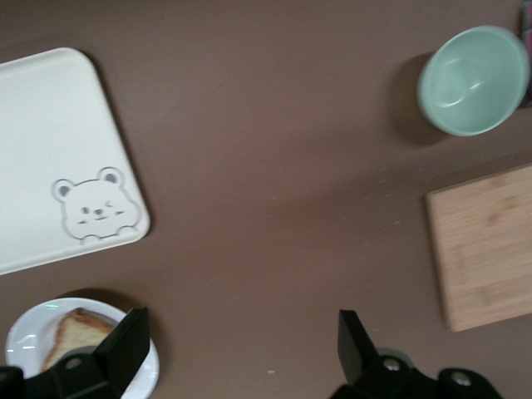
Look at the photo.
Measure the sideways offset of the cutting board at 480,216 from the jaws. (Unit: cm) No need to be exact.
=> right by 32 centimetres
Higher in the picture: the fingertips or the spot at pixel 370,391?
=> the fingertips
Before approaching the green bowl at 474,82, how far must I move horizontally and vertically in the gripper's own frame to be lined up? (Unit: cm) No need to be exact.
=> right by 28 centimetres, then up by 18 centimetres
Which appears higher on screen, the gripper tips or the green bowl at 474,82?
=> the green bowl at 474,82
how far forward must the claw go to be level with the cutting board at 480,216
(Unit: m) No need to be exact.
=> 0.30 metres
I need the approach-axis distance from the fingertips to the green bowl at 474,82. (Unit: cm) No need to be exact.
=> 27 centimetres
